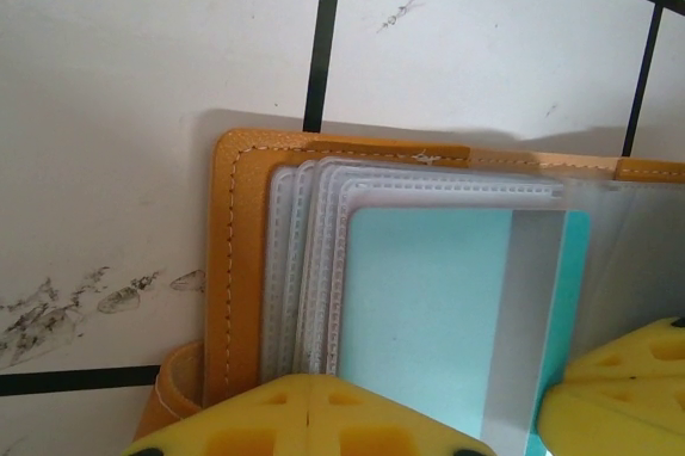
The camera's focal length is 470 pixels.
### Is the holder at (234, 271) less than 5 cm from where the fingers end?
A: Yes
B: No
A

